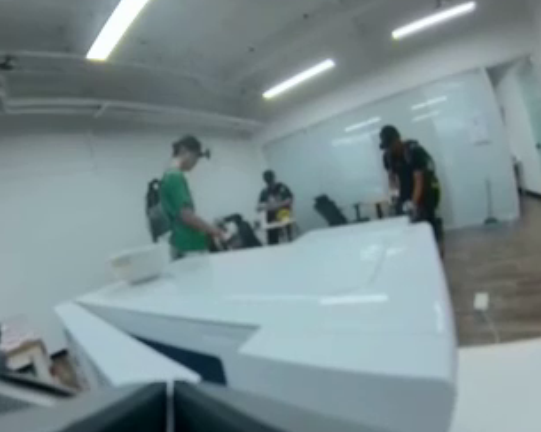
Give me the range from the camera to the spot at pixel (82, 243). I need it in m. approximately 2.59 metres
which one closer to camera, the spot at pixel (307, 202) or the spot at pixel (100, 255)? the spot at pixel (100, 255)
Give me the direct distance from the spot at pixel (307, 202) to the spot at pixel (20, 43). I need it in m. approximately 5.43 metres
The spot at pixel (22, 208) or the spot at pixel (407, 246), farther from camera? the spot at pixel (22, 208)
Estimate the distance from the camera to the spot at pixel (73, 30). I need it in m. approximately 2.28 metres
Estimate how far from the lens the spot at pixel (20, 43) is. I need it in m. approximately 1.91 metres
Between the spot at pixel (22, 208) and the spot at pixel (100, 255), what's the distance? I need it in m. approximately 1.11 metres
